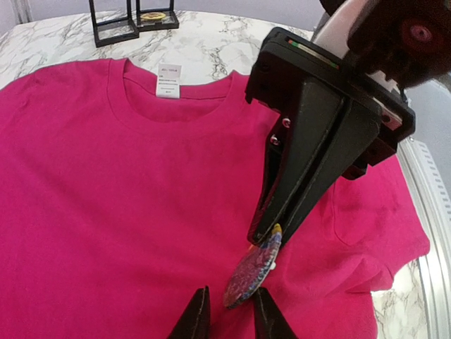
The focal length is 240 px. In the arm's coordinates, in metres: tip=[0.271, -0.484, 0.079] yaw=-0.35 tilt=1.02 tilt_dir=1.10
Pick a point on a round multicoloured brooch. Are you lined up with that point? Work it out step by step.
Round multicoloured brooch: at (252, 270)
Spot straight below the gripper: (232, 298)
Gap right in the picture ≈ 0.007 m
Gap up in the picture ≈ 0.011 m
Picture right, in the arm's axes = (cos(yaw), sin(yaw)) = (cos(-0.35), sin(-0.35)) = (0.939, -0.343)
Picture up, in the arm's axes = (-sin(yaw), cos(yaw)) = (0.343, 0.939)
Move = gap right · picture right + gap up · picture up = 0.007 · (0.939, -0.343) + 0.011 · (0.343, 0.939) = (0.010, 0.008) m
Target = tip + move = (0.271, -0.484) + (0.010, 0.008) = (0.281, -0.476) m
Length of the move = √(0.010² + 0.008²) = 0.013 m
Lined up (within 0.02 m)? 0.013 < 0.02, so yes
